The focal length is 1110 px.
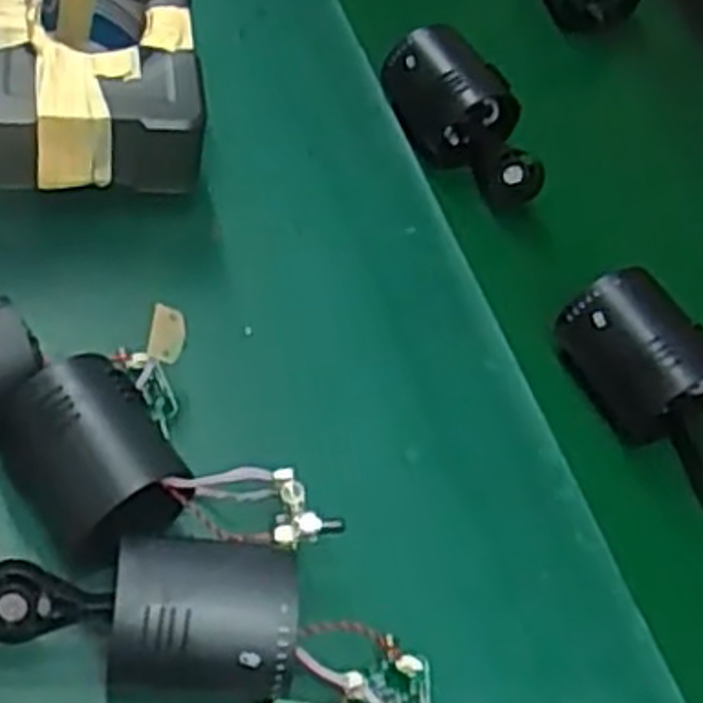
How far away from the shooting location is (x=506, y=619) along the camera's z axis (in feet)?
1.586

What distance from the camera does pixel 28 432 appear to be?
1.400 ft

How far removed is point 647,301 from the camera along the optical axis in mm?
547

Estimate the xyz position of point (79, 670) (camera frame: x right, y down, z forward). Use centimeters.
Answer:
(-10.3, 11.9, 42.8)

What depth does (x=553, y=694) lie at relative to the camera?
47.1 cm

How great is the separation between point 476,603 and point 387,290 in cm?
16.7

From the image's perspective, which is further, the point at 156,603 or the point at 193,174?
the point at 193,174

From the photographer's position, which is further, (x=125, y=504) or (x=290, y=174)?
(x=290, y=174)

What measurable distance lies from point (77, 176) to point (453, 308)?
19.9 cm

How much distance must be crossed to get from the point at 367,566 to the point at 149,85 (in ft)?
0.802

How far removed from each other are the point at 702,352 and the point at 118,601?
29.2cm

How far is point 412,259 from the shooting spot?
0.593 metres

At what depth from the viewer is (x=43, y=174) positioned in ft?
1.713

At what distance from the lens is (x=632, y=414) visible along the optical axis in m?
0.551

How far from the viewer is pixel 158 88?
0.522 m

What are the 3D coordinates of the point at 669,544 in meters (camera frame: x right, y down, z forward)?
(0.190, 0.114, 0.727)

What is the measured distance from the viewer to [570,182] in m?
1.084

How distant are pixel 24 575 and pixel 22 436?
0.052 metres

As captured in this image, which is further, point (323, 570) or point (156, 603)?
point (323, 570)

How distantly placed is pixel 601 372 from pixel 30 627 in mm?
289

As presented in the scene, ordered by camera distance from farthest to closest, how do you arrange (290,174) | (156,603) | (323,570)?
(290,174)
(323,570)
(156,603)

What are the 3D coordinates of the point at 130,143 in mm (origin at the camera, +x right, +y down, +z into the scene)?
(-106, -99, 518)

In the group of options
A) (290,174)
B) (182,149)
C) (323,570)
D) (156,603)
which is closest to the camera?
(156,603)
